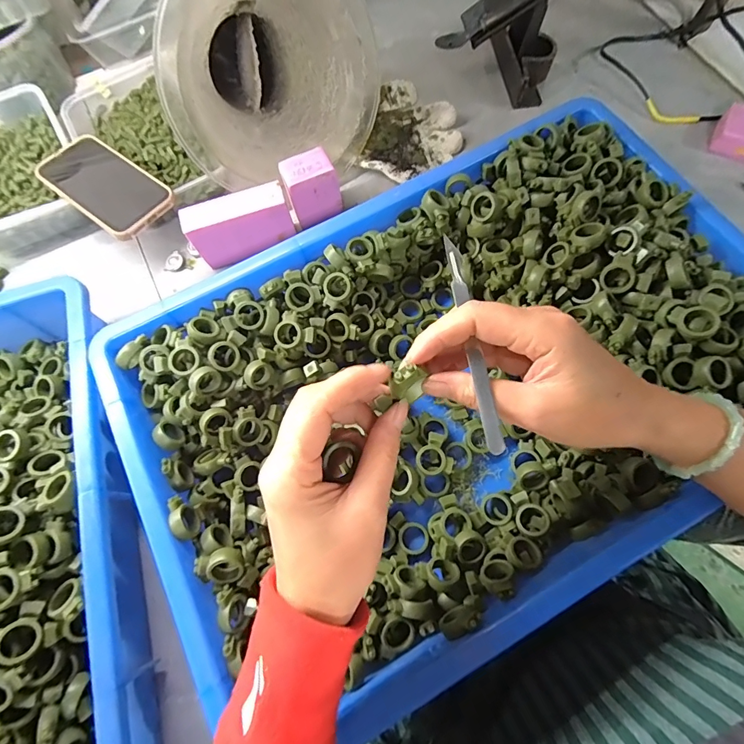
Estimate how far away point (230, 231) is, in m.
0.43
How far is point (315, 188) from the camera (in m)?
0.43
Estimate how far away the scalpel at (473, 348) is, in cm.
23.6
